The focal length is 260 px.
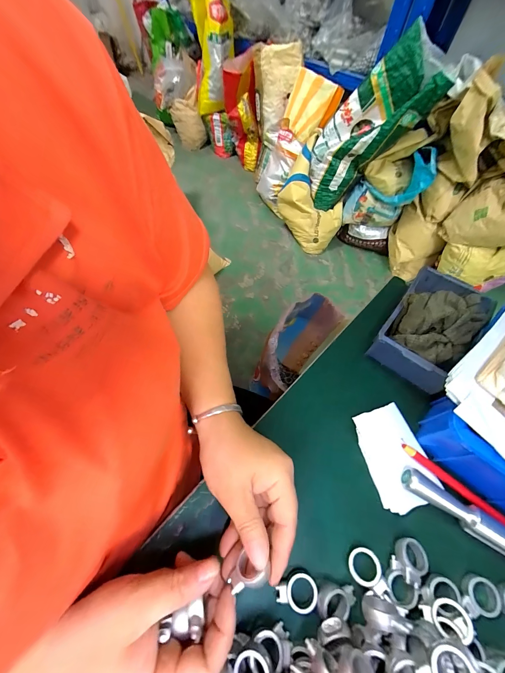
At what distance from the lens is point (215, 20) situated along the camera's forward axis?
1.66 m

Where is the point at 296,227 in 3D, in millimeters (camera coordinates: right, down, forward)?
(243, -602, 1432)

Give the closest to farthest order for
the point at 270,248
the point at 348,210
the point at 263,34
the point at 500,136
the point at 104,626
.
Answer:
the point at 104,626 → the point at 500,136 → the point at 348,210 → the point at 270,248 → the point at 263,34

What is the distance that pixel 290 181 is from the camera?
1.29 metres

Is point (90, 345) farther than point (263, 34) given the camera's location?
No

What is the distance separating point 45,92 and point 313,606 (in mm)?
361

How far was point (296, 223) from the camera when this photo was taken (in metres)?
1.41

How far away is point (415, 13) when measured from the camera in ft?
3.06

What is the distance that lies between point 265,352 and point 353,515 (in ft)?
1.06

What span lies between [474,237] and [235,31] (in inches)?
86.61

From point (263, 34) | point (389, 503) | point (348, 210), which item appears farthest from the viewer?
point (263, 34)

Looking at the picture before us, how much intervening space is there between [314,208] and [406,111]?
515 millimetres

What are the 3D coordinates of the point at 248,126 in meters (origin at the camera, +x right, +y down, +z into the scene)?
(-0.029, -1.406, 1.747)

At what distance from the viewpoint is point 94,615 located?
0.551ft

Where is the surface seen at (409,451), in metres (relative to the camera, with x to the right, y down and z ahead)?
(0.162, 0.120, 0.270)

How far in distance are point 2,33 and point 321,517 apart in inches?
14.29

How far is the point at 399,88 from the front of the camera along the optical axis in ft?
3.33

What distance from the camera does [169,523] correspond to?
24.6 cm

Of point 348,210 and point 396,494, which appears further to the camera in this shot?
point 348,210

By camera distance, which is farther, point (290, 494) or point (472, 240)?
point (472, 240)

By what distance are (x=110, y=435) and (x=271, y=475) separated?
4.76 inches

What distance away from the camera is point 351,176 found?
125.8 centimetres

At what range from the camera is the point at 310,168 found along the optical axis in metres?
1.32
